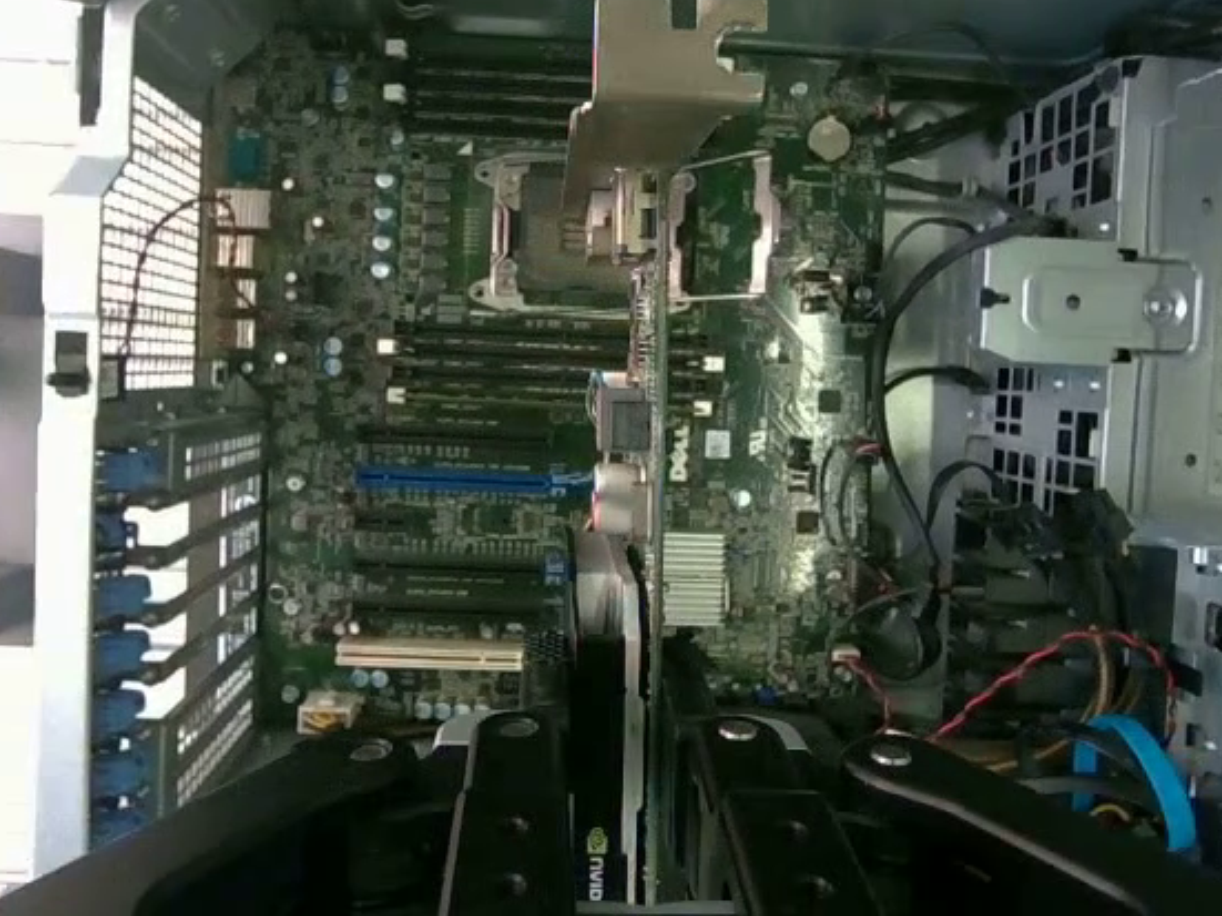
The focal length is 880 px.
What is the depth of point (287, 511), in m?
0.411
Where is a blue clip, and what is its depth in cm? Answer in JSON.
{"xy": [1163, 779], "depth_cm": 28.3}
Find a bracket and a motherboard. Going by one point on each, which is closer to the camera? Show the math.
Bracket: pixel (1065, 302), depth ≈ 33.4 cm
Motherboard: pixel (449, 342), depth ≈ 40.5 cm
Comparison: 33.4 < 40.5
Closer to the camera: bracket
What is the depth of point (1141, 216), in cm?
33.6
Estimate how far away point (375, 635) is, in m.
0.410
